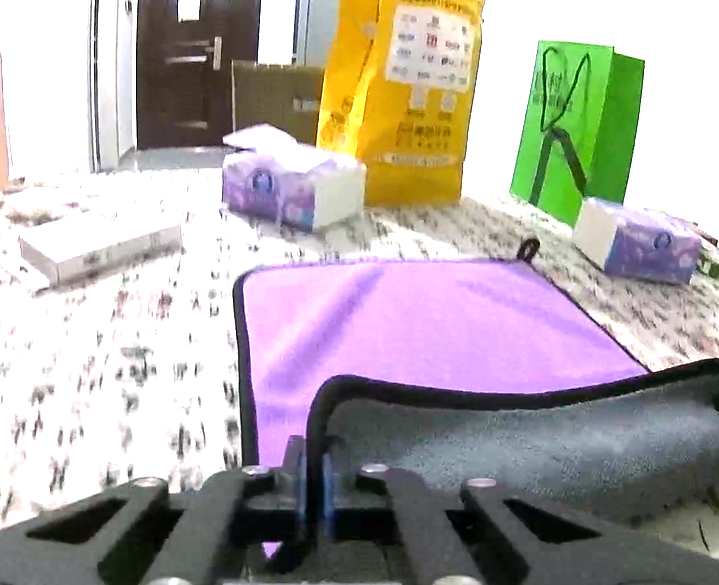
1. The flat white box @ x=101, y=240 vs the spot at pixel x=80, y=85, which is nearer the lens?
flat white box @ x=101, y=240
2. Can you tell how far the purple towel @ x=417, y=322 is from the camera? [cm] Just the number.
34.2
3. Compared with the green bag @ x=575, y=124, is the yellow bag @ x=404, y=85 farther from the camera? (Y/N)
N
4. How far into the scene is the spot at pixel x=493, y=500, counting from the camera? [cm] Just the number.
8.4
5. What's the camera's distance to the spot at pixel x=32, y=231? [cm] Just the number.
38.0
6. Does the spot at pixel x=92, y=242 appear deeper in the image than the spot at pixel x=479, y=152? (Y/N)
N
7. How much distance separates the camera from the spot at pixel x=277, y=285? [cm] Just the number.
36.8
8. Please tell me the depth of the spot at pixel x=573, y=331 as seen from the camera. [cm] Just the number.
36.1
